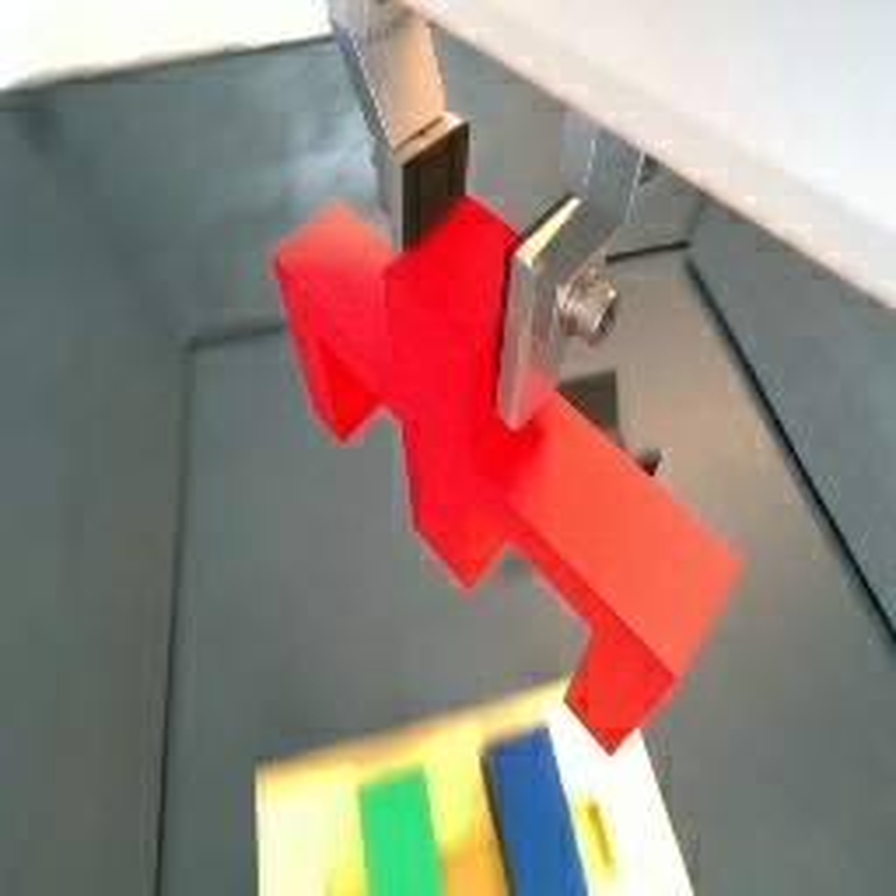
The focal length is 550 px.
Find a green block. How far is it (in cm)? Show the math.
Position in the image: (397, 824)
Edges: (365, 839), (431, 830)
Size in pixels = sqrt((431 - 365)^2 + (839 - 830)^2) = 67 px
True size: about 3.4 cm
Distance = focal length * true size / size in pixels = 550 * 3.4 / 67 = 27.9 cm
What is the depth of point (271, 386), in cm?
53.3
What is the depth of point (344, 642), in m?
0.416
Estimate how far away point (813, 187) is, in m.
0.061
